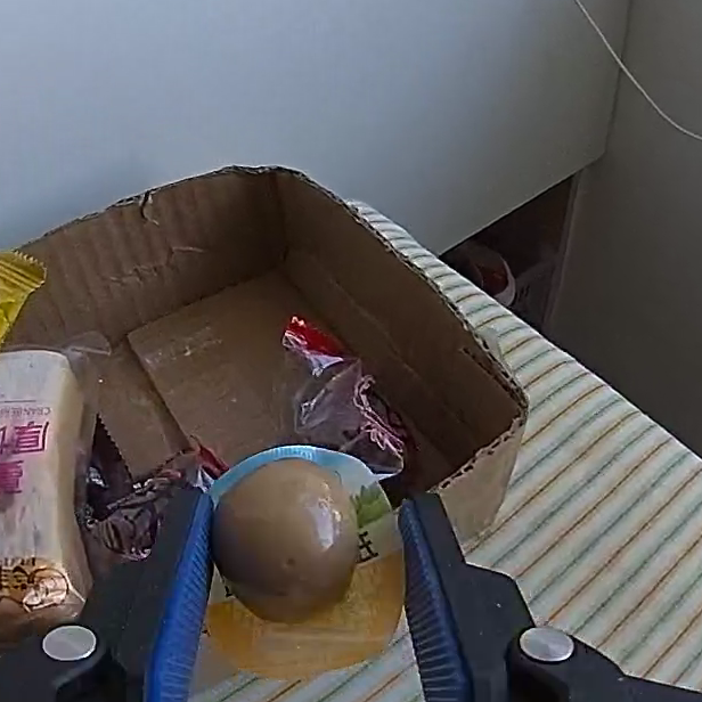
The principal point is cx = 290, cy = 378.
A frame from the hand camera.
1. Report x, y, z in cm for the egg, relative to the camera, with axes x right, y down, z forward.
(-0.2, 3.2, 11.1)
